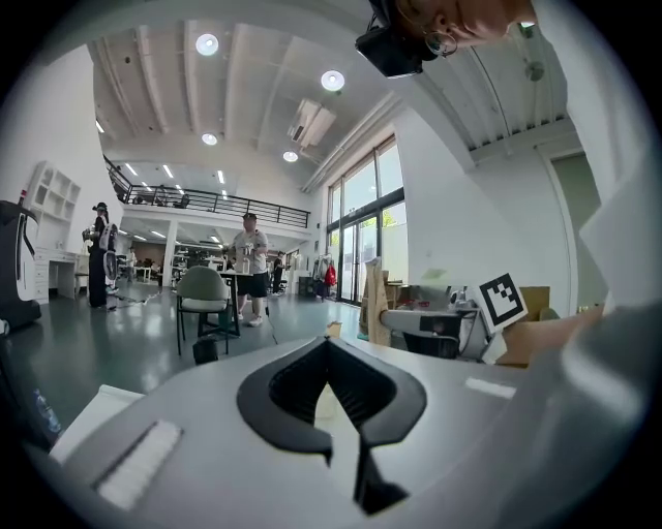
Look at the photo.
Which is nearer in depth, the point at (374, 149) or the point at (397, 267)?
the point at (397, 267)
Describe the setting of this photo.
It is a large, bright indoor workspace with a high ceiling, tall windows and a railed upper level.
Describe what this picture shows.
A fisheye view past a black gripper shows a spacious white room with people standing, a green chair by a table, and a black-and-white square marker on the right.
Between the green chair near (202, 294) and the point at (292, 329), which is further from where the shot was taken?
the point at (292, 329)
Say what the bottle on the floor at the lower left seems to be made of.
Clear plastic
